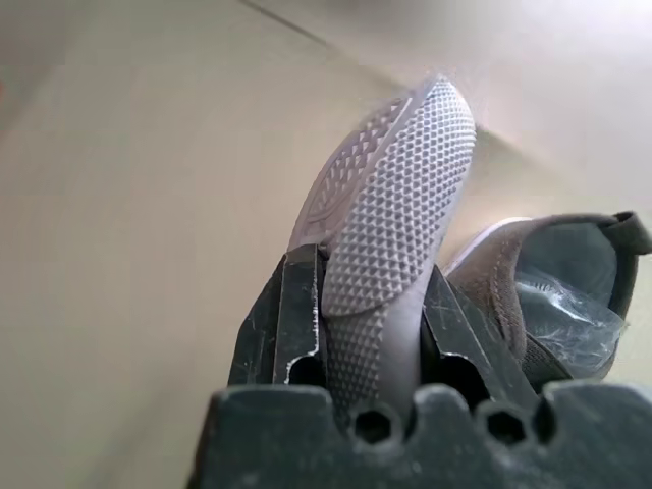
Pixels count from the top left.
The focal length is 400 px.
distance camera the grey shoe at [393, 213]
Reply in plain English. Around 6.9 cm.
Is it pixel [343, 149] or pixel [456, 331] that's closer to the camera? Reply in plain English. Pixel [456, 331] is closer to the camera.
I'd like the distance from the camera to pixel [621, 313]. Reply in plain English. Maybe 15.4 cm.
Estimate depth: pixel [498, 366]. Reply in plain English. I'd estimate 6.1 cm.
